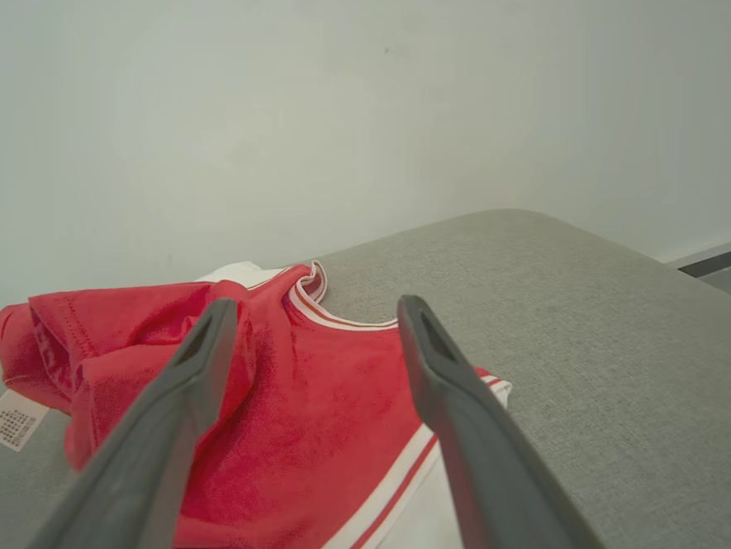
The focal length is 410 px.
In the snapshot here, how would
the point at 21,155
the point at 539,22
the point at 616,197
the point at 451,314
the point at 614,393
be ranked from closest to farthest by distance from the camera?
the point at 614,393 < the point at 451,314 < the point at 21,155 < the point at 539,22 < the point at 616,197

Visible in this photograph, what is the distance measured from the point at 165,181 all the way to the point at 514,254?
1.534 ft

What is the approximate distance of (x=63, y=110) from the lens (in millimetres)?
497

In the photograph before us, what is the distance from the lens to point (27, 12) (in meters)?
0.454

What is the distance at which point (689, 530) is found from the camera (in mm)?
163

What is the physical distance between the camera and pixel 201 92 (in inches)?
20.86

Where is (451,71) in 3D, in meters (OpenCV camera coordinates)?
(0.121, -0.285, 0.591)

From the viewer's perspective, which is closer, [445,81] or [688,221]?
[445,81]

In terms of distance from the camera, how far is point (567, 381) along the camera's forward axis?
242mm

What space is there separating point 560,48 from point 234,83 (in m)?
0.464

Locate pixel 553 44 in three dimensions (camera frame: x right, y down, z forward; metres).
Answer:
(0.268, -0.327, 0.605)

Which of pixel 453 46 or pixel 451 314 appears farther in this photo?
pixel 453 46

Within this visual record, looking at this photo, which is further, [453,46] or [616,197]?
[616,197]

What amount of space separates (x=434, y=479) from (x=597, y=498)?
2.83 inches

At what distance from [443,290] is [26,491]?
0.327 m

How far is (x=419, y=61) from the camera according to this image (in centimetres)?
57.7

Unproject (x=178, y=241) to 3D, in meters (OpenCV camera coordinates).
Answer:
(-0.282, -0.051, 0.591)

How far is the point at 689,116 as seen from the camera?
27.26 inches

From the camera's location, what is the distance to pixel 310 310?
0.328 m

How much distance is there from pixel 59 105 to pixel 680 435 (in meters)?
0.692

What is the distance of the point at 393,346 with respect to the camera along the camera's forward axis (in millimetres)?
274

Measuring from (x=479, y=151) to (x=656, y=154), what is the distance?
31.4cm

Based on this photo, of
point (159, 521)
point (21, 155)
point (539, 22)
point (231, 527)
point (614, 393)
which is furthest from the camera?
point (539, 22)
